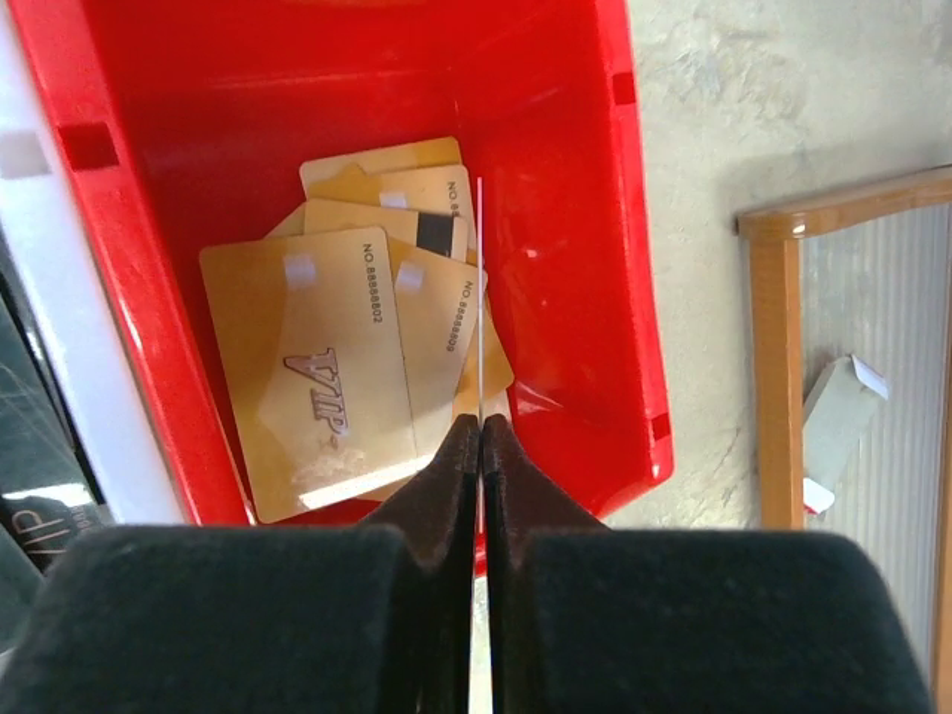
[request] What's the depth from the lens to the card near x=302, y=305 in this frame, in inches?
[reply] 6.7 inches
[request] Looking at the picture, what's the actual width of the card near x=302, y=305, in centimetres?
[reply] 5.2 centimetres
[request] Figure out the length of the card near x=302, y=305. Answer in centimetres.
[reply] 8.3 centimetres
